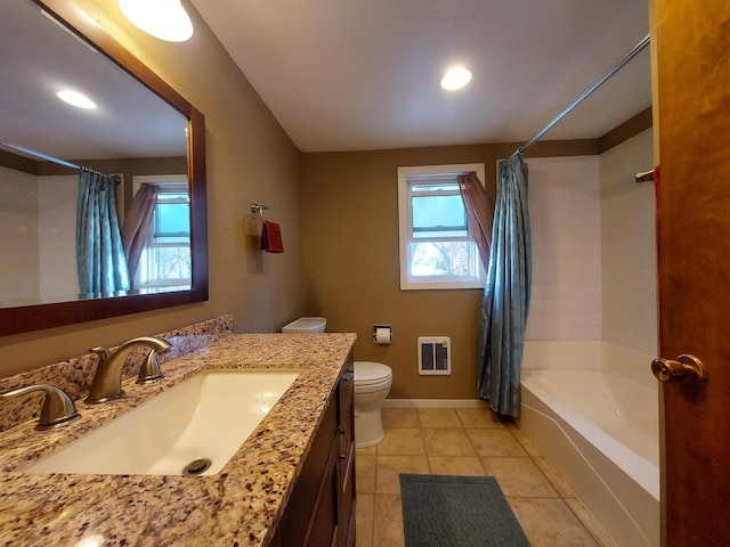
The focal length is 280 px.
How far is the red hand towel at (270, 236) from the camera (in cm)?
150.1
